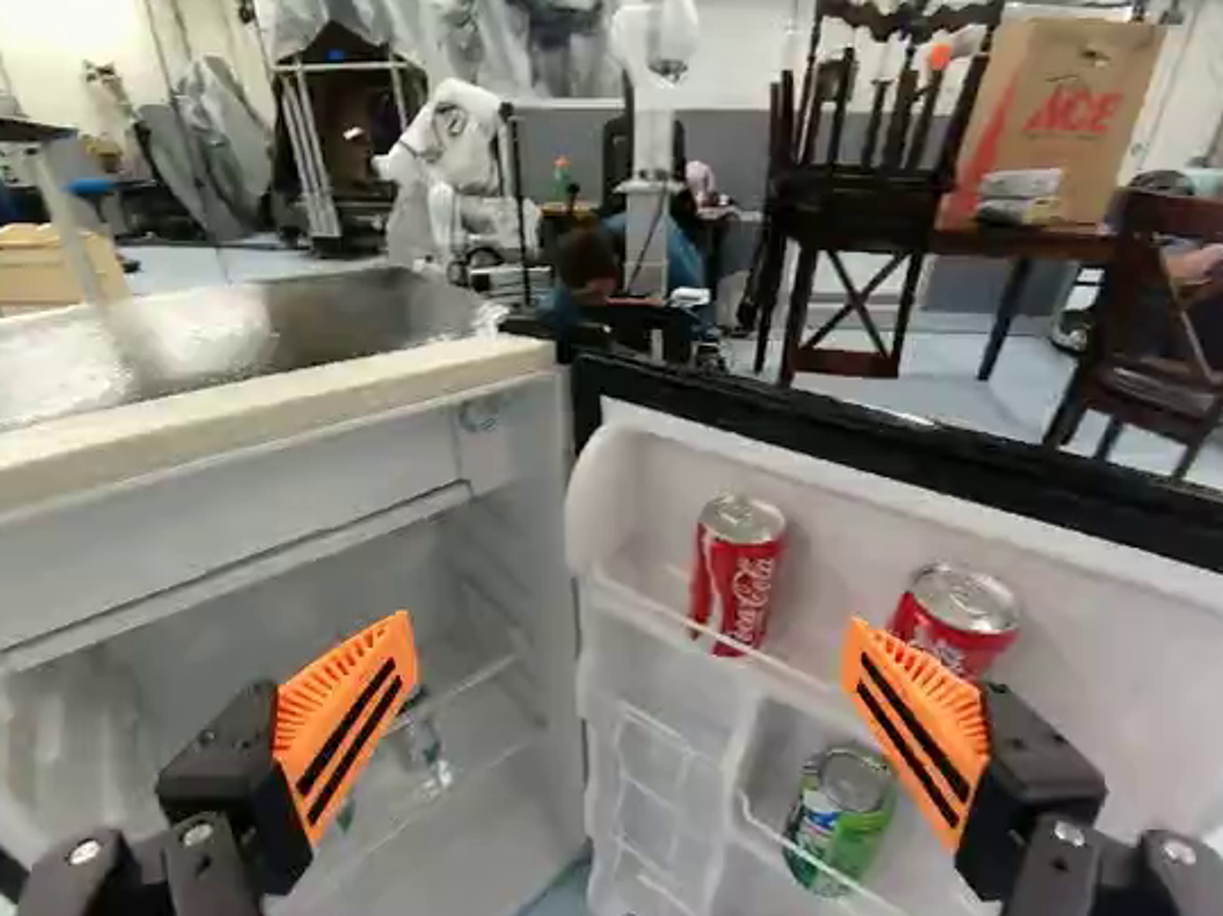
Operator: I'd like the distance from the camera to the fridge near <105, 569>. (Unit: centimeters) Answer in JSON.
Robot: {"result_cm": 33.3}
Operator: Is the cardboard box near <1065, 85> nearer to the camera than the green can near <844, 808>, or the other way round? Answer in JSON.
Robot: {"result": "green can"}
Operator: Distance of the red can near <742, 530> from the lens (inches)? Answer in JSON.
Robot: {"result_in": 13.3}
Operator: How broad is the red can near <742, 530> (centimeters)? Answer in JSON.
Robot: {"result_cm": 4.9}
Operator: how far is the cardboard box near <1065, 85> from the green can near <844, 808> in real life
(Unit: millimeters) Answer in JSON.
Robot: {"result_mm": 2535}
